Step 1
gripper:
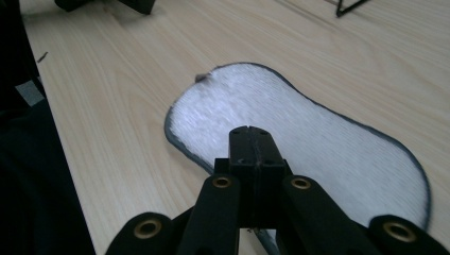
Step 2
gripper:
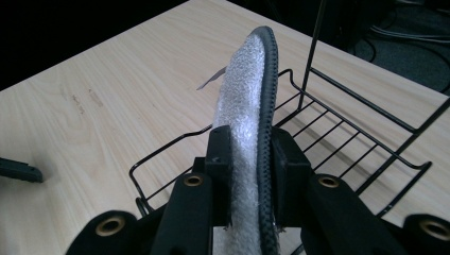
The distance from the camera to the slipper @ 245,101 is 10.1 cm.
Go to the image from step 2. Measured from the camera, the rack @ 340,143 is 24.3 cm away.
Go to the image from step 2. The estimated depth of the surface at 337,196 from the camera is 6.2 cm.
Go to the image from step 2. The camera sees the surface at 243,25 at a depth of 40.3 cm.
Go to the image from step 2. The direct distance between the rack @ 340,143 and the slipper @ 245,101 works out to 18.4 cm.
